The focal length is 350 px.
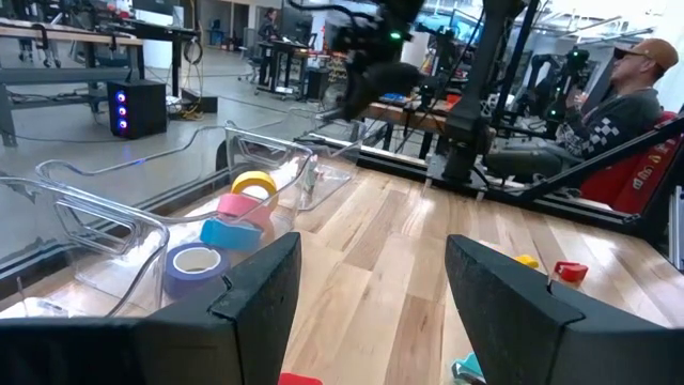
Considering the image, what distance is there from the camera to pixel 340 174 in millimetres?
706

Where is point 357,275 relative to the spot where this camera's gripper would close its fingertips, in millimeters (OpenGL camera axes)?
(5, -74, -294)

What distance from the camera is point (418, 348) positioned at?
0.32 m

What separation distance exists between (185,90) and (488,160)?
15.068 ft

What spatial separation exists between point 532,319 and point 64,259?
407 mm

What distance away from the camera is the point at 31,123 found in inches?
126.85

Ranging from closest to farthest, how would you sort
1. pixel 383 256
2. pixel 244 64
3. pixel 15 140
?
pixel 383 256
pixel 15 140
pixel 244 64

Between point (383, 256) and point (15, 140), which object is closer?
point (383, 256)

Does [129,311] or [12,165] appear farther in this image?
[12,165]

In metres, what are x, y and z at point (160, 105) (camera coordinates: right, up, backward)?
(-1.870, 0.917, -3.498)

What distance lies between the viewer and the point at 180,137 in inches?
141.70

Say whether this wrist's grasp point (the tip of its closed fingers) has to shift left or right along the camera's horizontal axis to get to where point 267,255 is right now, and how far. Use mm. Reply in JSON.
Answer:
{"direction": "left", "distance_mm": 30}

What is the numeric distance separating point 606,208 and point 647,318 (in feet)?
1.32

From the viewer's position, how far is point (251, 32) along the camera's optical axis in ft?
16.03

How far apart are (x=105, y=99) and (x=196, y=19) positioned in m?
1.49

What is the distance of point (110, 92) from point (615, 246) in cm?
390.7

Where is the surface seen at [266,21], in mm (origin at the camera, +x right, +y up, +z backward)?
(-1087, 2416, -4795)

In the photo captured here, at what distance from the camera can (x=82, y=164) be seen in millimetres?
2644

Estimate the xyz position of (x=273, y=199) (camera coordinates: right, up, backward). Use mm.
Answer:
(-87, -5, -423)

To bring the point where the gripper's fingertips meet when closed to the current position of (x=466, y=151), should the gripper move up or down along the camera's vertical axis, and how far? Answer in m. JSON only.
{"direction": "up", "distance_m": 0.110}

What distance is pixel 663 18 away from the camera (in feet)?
11.01

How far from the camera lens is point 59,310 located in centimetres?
28.9

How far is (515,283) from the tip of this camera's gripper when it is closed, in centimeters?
4.5

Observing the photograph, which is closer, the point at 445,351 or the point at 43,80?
the point at 445,351

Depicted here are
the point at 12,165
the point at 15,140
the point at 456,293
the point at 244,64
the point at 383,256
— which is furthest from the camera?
the point at 244,64

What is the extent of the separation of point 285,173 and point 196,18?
449.6 centimetres

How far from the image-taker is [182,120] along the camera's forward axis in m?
4.15
